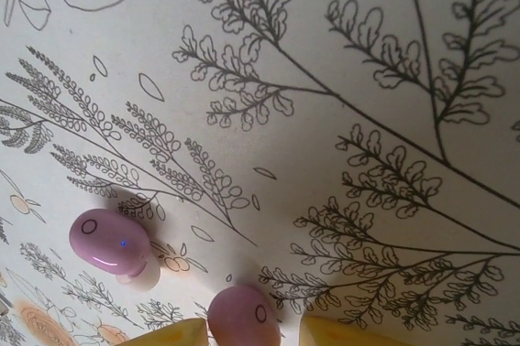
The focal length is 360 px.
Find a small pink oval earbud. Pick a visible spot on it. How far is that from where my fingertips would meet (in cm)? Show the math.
Where the fingertips would meet: pixel (253, 333), depth ≈ 9.3 cm
Small pink oval earbud: pixel (106, 239), depth ≈ 9.0 cm
Forward = object depth - fingertip depth = 9.0 - 9.3 = -0.3 cm
Right of the fingertips ≈ -3.7 cm
Down from the fingertips ≈ -2.5 cm
Distance = sqrt(forward^2 + right^2 + down^2) = sqrt((-0.3)^2 + (-3.7)^2 + (-2.5)^2) = 4.5 cm
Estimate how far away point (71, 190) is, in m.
0.105
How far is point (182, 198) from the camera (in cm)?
8.7
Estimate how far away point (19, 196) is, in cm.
12.0
